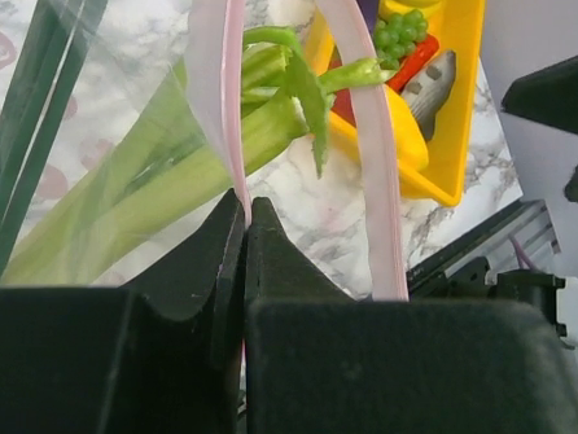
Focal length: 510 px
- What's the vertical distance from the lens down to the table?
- About 40.7 cm.
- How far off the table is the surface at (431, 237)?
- About 0.0 cm.
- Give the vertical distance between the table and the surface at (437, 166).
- About 3.4 cm.
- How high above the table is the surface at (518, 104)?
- About 31.1 cm.
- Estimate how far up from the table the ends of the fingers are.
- About 28.3 cm.
